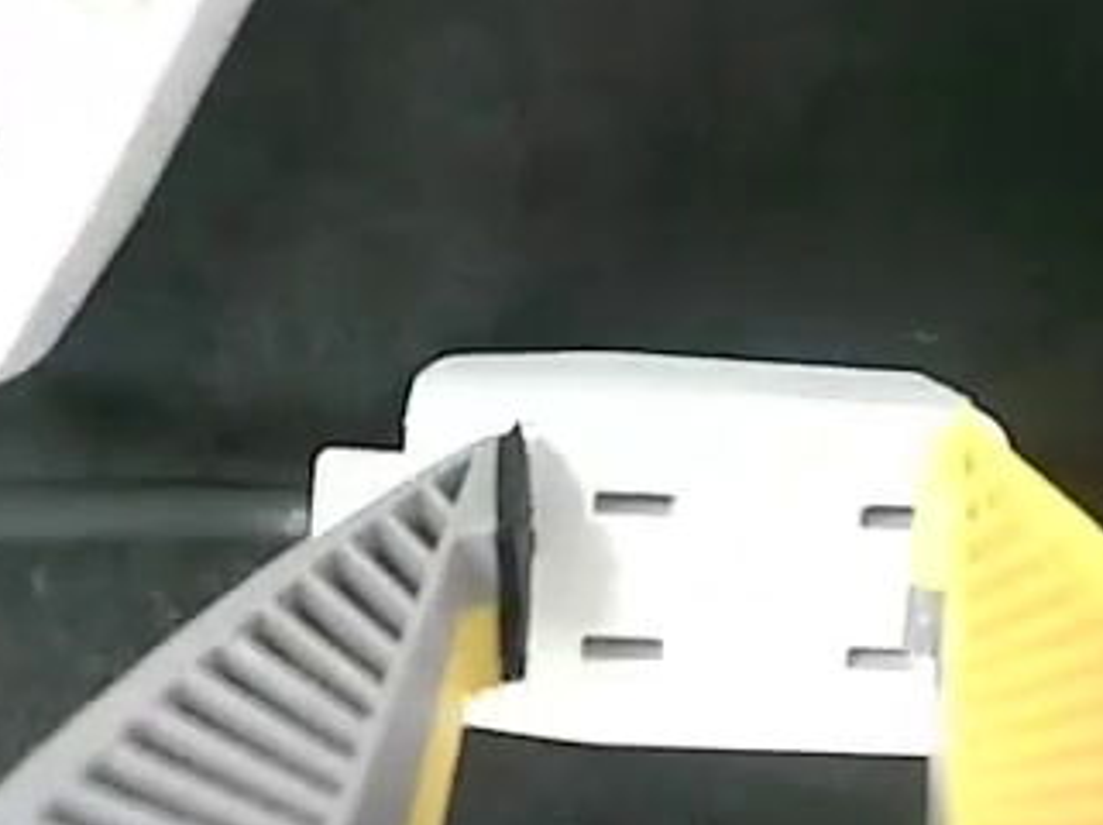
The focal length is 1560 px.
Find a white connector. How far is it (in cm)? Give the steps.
Pixel: (723, 503)
Opposite edges: (619, 744), (642, 356)
Span in the image = sqrt((642 - 619)^2 + (744 - 356)^2) = 389 px
Real span: about 3.3 cm
Depth = focal length * real span / span in the image = 1560 * 3.3 / 389 = 13.2 cm
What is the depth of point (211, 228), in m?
0.132
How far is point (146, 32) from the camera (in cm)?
11.4
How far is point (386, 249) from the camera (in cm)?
13.4
